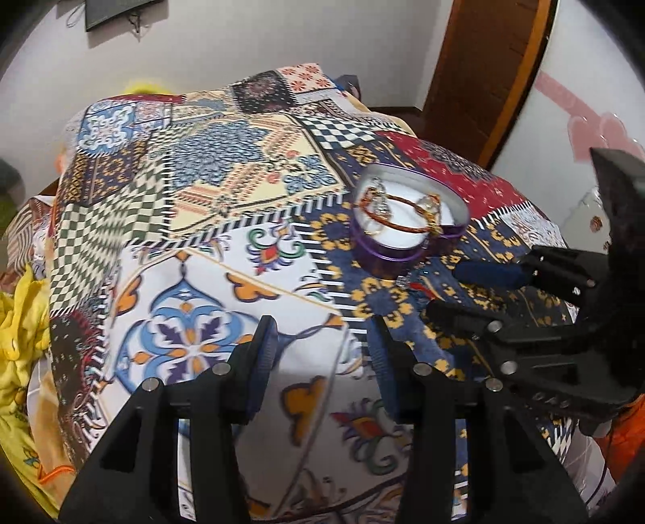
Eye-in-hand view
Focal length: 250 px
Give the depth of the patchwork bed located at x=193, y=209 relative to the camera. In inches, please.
Roughly 8.1 inches
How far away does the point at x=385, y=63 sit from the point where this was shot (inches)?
Roughly 51.7 inches
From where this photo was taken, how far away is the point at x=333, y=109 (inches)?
Roughly 20.5 inches
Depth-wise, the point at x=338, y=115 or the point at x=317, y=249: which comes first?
The point at x=317, y=249
